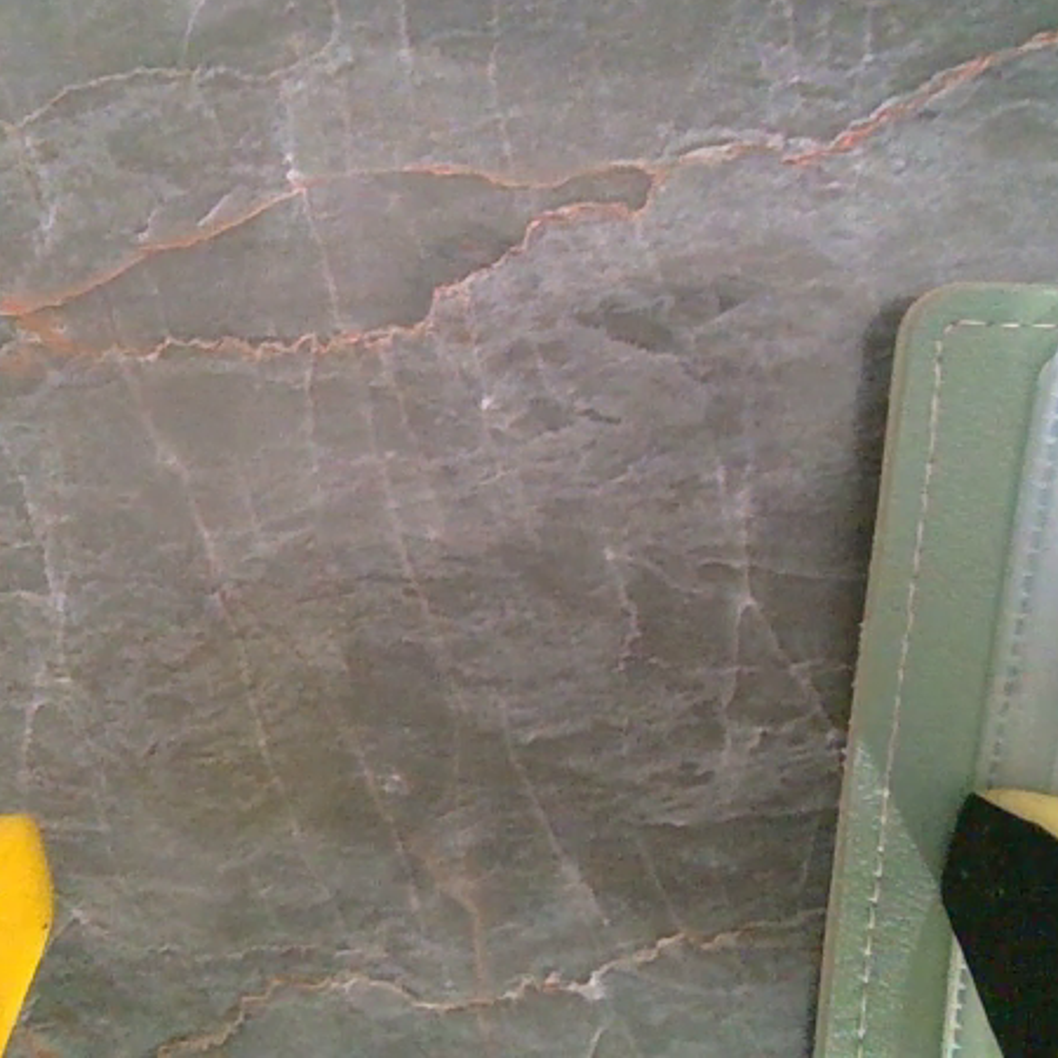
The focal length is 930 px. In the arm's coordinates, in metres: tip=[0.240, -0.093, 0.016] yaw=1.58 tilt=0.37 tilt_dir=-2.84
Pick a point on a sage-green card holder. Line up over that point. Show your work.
Sage-green card holder: pixel (1056, 624)
Where the gripper would land: (506, 799)
Gap right in the image ≈ 0.056 m
Gap up in the image ≈ 0.020 m
Image right, in the arm's axes = (cos(yaw), sin(yaw)) = (cos(1.58), sin(1.58)) = (-0.009, 1.000)
Image up, in the arm's axes = (-sin(yaw), cos(yaw)) = (-1.000, -0.009)
Move = gap right × image right + gap up × image up = 0.056 × (-0.009, 1.000) + 0.020 × (-1.000, -0.009) = (-0.021, 0.056) m
Goal = tip + move = (0.240, -0.093) + (-0.021, 0.056) = (0.219, -0.037) m
Distance to move = √((-0.021)² + 0.056²) = 0.060 m
Lined up already (within 0.02 m)? 0.060 ≥ 0.02, so no
